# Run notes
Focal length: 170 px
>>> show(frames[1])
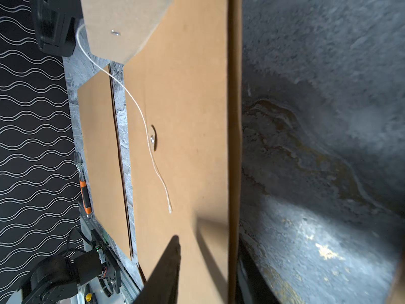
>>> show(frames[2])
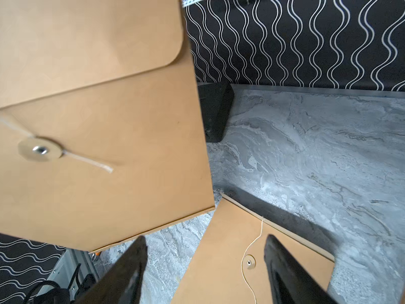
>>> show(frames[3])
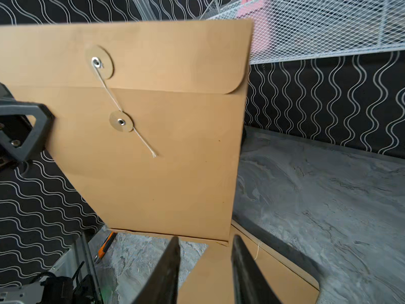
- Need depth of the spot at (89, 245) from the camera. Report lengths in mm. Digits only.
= 670
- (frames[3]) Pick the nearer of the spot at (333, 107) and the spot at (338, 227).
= spot at (338, 227)
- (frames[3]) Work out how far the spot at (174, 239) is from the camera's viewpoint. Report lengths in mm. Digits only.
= 91
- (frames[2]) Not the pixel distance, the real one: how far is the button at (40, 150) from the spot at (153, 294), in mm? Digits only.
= 429
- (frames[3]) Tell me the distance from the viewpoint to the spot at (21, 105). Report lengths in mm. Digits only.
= 173
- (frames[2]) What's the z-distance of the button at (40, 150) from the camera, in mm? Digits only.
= 137
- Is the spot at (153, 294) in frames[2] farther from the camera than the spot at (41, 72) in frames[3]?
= yes
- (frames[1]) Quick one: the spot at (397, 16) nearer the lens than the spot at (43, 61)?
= yes
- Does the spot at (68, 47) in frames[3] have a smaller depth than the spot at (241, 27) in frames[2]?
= yes
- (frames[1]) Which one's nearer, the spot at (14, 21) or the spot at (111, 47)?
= spot at (111, 47)
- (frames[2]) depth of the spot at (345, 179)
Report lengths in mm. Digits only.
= 327
